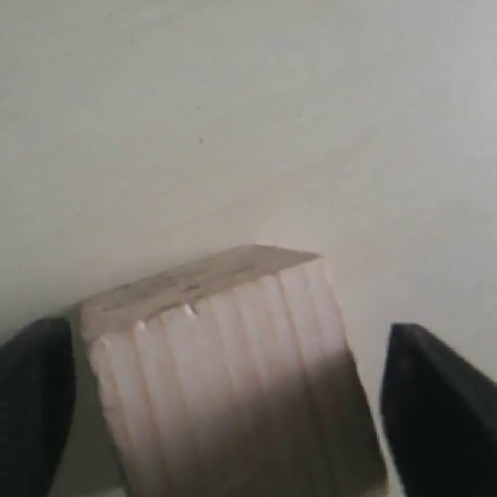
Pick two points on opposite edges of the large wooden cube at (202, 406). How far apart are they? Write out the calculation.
Physical span: about 4.7 cm
Edges: (112, 433), (354, 362)
Apparent span = sqrt((354 - 112)^2 + (433 - 362)^2) = 252 px
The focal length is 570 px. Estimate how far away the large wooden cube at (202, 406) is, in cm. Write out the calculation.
Depth = focal length * physical span / apparent span = 570 * 4.7 / 252 = 10.6 cm
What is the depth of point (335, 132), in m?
0.163
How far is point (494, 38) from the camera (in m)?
0.176
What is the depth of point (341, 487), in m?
0.111
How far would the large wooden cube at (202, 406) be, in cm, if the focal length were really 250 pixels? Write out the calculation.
Depth = focal length * physical span / apparent span = 250 * 4.7 / 252 = 4.7 cm
